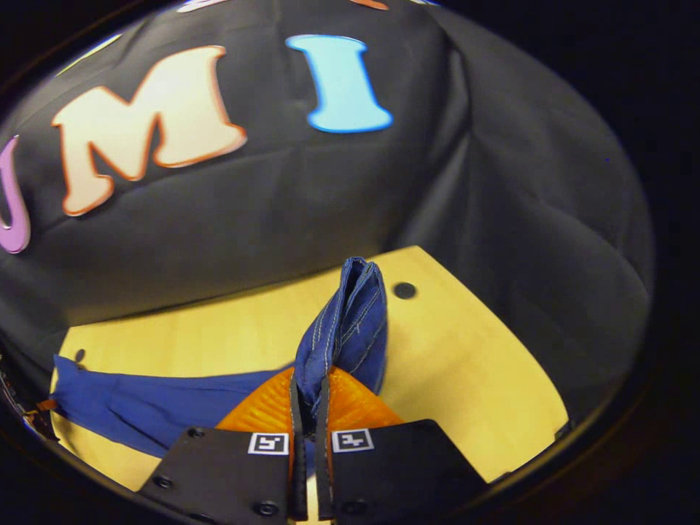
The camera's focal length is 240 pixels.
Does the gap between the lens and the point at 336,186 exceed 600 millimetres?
No.
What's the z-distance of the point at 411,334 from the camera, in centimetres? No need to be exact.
Roughly 37 centimetres.
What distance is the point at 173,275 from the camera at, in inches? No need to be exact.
Roughly 13 inches.
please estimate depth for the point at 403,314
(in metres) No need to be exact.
Roughly 0.41 metres.
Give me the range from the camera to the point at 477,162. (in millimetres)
Roughly 495 millimetres.
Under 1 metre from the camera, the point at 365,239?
Yes.
